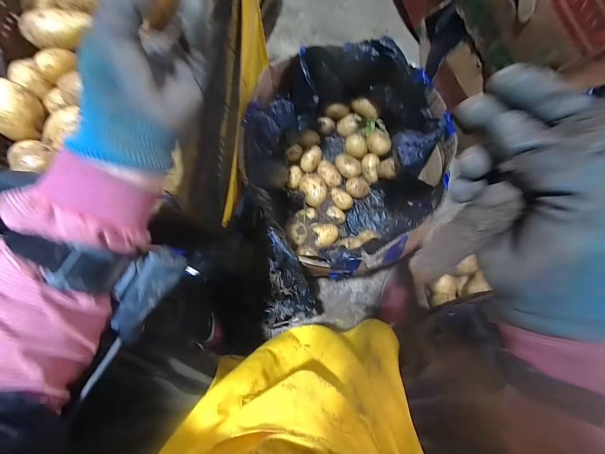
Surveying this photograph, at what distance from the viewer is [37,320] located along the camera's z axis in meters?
0.19

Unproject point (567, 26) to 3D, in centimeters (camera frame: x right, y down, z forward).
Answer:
(38.3, -29.0, 40.4)

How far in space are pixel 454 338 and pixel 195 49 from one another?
0.33 metres

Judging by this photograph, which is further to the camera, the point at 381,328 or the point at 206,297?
the point at 206,297

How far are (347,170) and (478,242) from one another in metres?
0.57

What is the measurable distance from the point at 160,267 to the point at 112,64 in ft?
0.49

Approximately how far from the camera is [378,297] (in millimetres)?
739

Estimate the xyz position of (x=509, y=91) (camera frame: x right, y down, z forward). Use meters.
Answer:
(0.127, -0.084, 0.172)

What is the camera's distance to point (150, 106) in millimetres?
203

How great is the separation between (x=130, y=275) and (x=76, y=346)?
0.211 ft

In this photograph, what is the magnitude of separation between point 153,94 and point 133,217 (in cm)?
9.2

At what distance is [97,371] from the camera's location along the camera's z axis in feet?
0.77

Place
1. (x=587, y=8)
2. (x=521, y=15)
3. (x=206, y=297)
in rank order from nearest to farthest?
(x=587, y=8) → (x=521, y=15) → (x=206, y=297)

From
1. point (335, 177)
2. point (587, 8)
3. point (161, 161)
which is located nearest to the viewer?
point (161, 161)

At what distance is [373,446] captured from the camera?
0.30 metres

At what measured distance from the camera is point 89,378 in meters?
0.23

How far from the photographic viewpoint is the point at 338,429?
0.31 meters

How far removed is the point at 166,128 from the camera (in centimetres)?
21.3

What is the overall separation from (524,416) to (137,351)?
0.37 metres

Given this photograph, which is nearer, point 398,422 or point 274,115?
point 398,422

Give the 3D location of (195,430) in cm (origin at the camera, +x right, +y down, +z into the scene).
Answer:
(-12.0, 22.8, 31.3)

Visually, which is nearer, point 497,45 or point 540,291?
point 540,291

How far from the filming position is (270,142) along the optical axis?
61.3cm
